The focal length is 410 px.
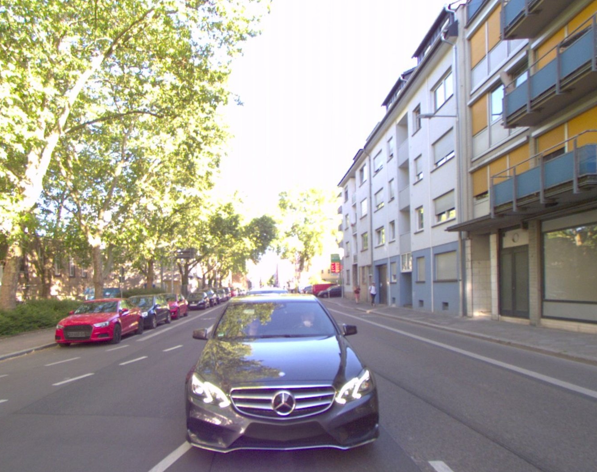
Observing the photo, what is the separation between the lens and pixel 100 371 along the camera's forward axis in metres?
8.22

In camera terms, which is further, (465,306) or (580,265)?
(465,306)

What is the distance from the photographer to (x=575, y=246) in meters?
13.8

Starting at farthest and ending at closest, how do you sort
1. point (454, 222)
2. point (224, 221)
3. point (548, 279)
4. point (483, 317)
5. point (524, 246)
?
1. point (224, 221)
2. point (454, 222)
3. point (483, 317)
4. point (524, 246)
5. point (548, 279)

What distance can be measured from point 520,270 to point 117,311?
13636mm

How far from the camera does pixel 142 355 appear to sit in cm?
1003

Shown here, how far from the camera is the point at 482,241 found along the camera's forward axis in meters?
17.8

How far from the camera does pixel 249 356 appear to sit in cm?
434

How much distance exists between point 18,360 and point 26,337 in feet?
13.9

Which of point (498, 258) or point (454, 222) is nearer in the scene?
point (498, 258)

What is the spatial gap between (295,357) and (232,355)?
798mm

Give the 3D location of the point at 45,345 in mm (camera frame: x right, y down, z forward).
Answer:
(-8063, 3457, 11848)

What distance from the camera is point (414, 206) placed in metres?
24.6

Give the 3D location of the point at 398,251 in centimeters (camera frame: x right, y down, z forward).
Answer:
(627, 111, 2721)

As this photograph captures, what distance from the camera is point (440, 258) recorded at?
833 inches

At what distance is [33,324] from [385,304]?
23.3 m

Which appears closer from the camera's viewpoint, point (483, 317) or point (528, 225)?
point (528, 225)

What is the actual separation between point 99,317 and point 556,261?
14370 millimetres

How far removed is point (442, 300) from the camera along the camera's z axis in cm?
2050

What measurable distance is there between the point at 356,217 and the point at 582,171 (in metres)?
31.1

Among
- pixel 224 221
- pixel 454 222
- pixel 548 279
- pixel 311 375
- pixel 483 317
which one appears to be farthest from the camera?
pixel 224 221

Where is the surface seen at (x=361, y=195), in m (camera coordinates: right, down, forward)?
(5.32, -3.33, 37.48)

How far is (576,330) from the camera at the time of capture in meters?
12.0
